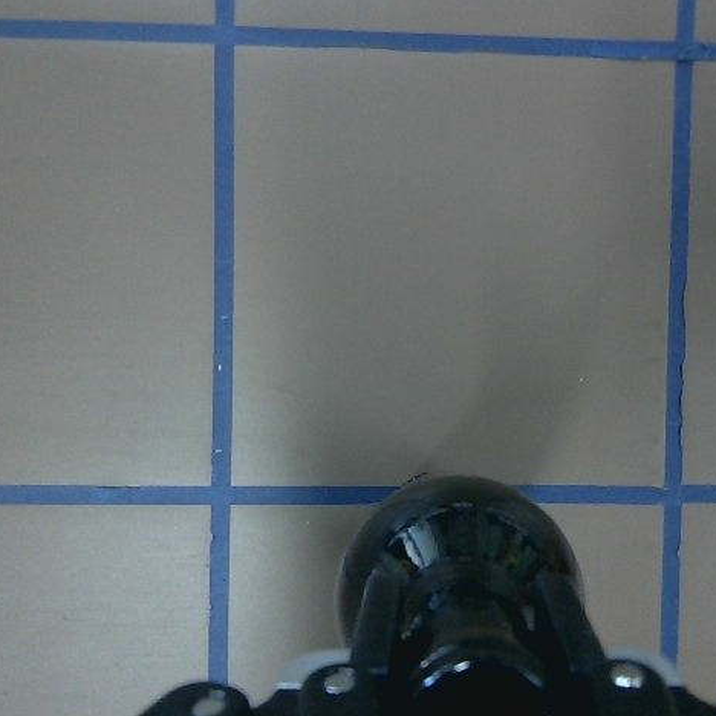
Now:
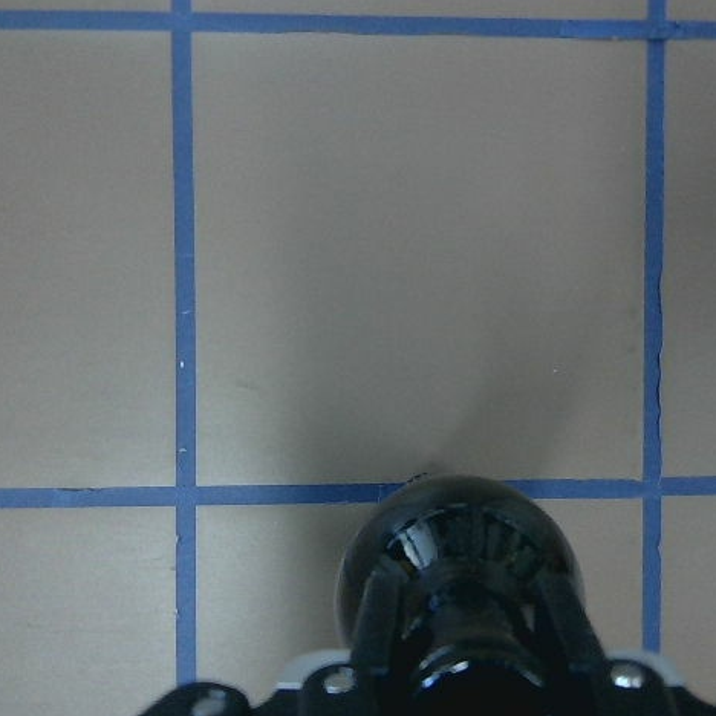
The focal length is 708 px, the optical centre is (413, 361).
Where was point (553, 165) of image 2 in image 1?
[582, 181]
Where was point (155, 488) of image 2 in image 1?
[191, 488]
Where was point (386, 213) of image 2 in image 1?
[419, 224]
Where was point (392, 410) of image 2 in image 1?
[422, 416]
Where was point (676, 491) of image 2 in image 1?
[696, 499]
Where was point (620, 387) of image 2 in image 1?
[643, 397]
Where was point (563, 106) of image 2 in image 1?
[593, 123]
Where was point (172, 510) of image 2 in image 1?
[207, 509]
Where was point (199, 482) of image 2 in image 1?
[234, 482]
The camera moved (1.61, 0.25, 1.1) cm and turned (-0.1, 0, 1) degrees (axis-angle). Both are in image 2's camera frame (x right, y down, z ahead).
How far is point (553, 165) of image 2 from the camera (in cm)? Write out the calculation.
Match in image 1: (582, 181)
Lens distortion: small
With the camera's turn undone = (582, 181) rotated by (0.1, 0, -1) degrees = (579, 177)
Parallax in x = 579 − 553 = 26 px
Pixels from centre = 579 − 413 = 166 px
Depth = (focal length × move right − pixels from centre × move ahead) ÷ parallax = (708 × 1.61 − 166 × 1.1) ÷ 26 = (1139.88 − 182.6) ÷ 26 = 957.28 ÷ 26 = 36.8 cm
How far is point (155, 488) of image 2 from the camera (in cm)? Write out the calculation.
Match in image 1: (191, 488)
Lens distortion: small
With the camera's turn undone = (191, 488) rotated by (0.1, 0, -1) degrees = (193, 491)
Parallax in x = 193 − 155 = 38 px
Pixels from centre = 193 − 413 = -220 px
Depth = (focal length × move right − pixels from centre × move ahead) ÷ parallax = (708 × 1.61 − (-220) × 1.1) ÷ 38 = (1139.88 − (-242)) ÷ 38 = 1381.88 ÷ 38 = 36.4 cm
